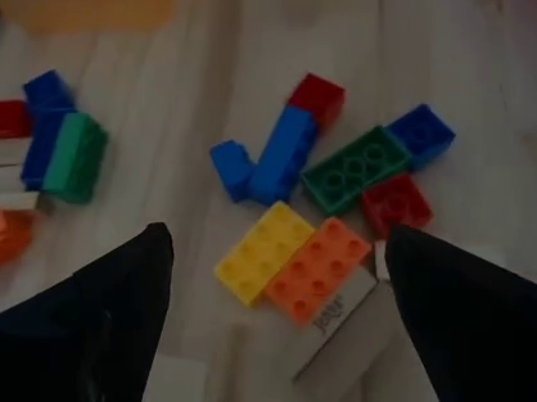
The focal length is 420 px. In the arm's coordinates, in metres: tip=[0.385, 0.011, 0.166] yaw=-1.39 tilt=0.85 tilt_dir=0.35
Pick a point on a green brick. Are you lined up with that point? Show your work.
Green brick: at (375, 157)
Where the gripper would land, going straight down: (317, 324)
Gap right in the image ≈ 0.047 m
Gap up in the image ≈ 0.104 m
Image right, in the arm's axes = (cos(yaw), sin(yaw)) = (cos(-1.39), sin(-1.39)) = (0.180, -0.984)
Image up, in the arm's axes = (-sin(yaw), cos(yaw)) = (0.984, 0.180)
Move = gap right · image right + gap up · image up = 0.047 · (0.180, -0.984) + 0.104 · (0.984, 0.180) = (0.111, -0.028) m
Goal = tip + move = (0.385, 0.011) + (0.111, -0.028) = (0.496, -0.017) m
Distance to move = √(0.111² + (-0.028)²) = 0.114 m
Lined up (within 0.02 m)? 0.114 ≥ 0.02, so no
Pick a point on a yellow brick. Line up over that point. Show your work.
Yellow brick: at (247, 269)
Where the gripper would land, going straight down: (317, 324)
Gap right in the image ≈ -0.040 m
Gap up in the image ≈ 0.035 m
Image right, in the arm's axes = (cos(yaw), sin(yaw)) = (cos(-1.39), sin(-1.39)) = (0.180, -0.984)
Image up, in the arm's axes = (-sin(yaw), cos(yaw)) = (0.984, 0.180)
Move = gap right · image right + gap up · image up = -0.040 · (0.180, -0.984) + 0.035 · (0.984, 0.180) = (0.027, 0.046) m
Goal = tip + move = (0.385, 0.011) + (0.027, 0.046) = (0.412, 0.057) m
Distance to move = √(0.027² + 0.046²) = 0.053 m
Already lined up (within 0.02 m)? 0.053 ≥ 0.02, so no
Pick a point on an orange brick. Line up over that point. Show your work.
Orange brick: at (310, 279)
Where the gripper would land, going straight down: (317, 324)
Gap right in the image ≈ -0.002 m
Gap up in the image ≈ 0.027 m
Image right, in the arm's axes = (cos(yaw), sin(yaw)) = (cos(-1.39), sin(-1.39)) = (0.180, -0.984)
Image up, in the arm's axes = (-sin(yaw), cos(yaw)) = (0.984, 0.180)
Move = gap right · image right + gap up · image up = -0.002 · (0.180, -0.984) + 0.027 · (0.984, 0.180) = (0.026, 0.007) m
Goal = tip + move = (0.385, 0.011) + (0.026, 0.007) = (0.411, 0.018) m
Distance to move = √(0.026² + 0.007²) = 0.027 m
Already lined up (within 0.02 m)? 0.027 ≥ 0.02, so no
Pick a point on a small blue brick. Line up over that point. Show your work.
Small blue brick: at (284, 157)
Where the gripper would land, going straight down: (317, 324)
Gap right in the image ≈ -0.012 m
Gap up in the image ≈ 0.103 m
Image right, in the arm's axes = (cos(yaw), sin(yaw)) = (cos(-1.39), sin(-1.39)) = (0.180, -0.984)
Image up, in the arm's axes = (-sin(yaw), cos(yaw)) = (0.984, 0.180)
Move = gap right · image right + gap up · image up = -0.012 · (0.180, -0.984) + 0.103 · (0.984, 0.180) = (0.099, 0.030) m
Goal = tip + move = (0.385, 0.011) + (0.099, 0.030) = (0.484, 0.041) m
Distance to move = √(0.099² + 0.030²) = 0.103 m
Already lined up (within 0.02 m)? 0.103 ≥ 0.02, so no
